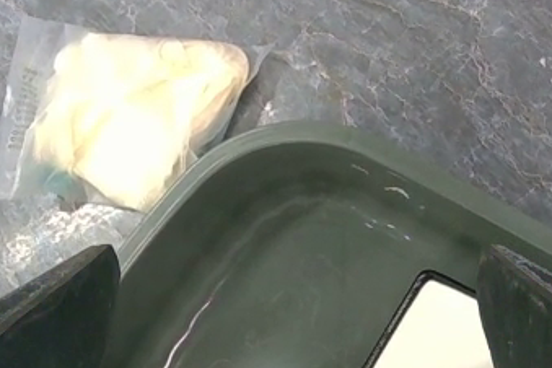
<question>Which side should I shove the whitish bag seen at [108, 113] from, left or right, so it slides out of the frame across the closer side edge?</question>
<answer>right</answer>
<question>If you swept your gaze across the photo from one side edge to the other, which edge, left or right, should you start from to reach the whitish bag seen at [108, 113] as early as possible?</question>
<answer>left</answer>
